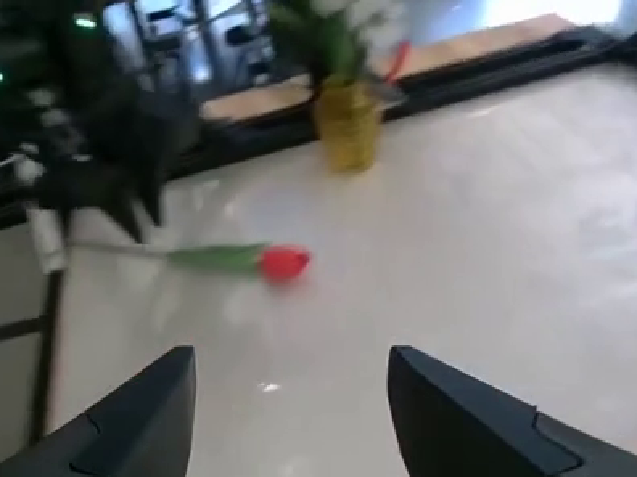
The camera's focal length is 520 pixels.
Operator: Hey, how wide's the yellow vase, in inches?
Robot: Around 2.8 in, I'd say.
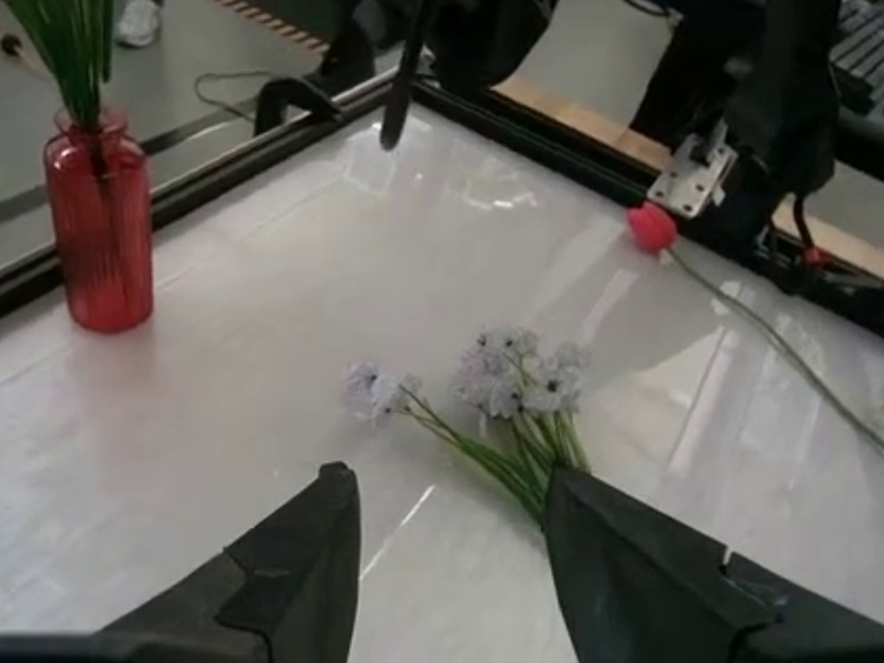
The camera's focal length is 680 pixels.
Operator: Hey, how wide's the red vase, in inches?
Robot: Around 2.1 in, I'd say.
